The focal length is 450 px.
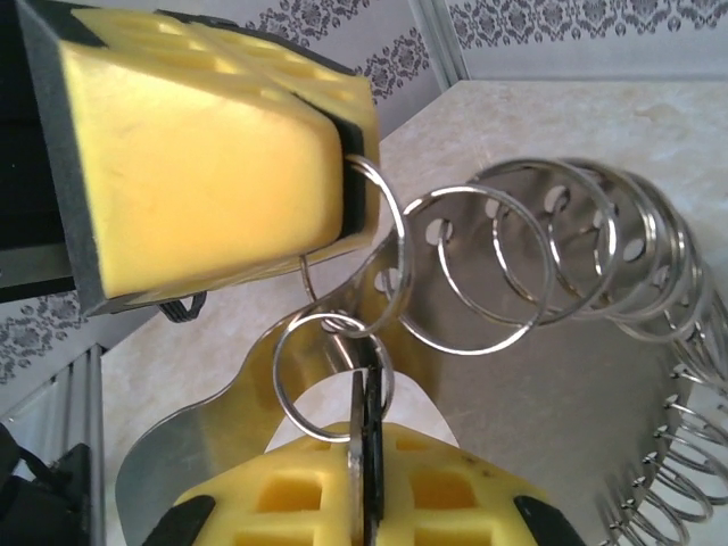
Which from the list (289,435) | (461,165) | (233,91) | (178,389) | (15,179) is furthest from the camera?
(461,165)

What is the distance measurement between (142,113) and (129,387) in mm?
564

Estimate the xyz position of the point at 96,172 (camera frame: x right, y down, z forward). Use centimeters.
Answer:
(-3.5, -1.4, 5.7)

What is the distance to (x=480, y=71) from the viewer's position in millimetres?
744

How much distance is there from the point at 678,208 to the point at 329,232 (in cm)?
38.9

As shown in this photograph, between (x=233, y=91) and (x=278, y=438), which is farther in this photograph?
(x=278, y=438)

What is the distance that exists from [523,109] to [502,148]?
0.287 feet

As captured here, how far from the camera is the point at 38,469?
16.48 inches

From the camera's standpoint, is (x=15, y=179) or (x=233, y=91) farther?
(x=15, y=179)

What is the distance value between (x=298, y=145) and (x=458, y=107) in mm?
685

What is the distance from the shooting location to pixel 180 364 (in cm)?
51.6

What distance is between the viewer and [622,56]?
53.6cm

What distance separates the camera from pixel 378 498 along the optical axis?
0.062 m

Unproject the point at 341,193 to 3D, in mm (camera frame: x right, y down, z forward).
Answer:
(-3, -11, 56)

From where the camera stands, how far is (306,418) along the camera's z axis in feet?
1.213

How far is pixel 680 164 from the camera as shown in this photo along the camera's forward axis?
1.253 ft

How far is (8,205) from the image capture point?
0.099m

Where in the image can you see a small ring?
(332, 369)
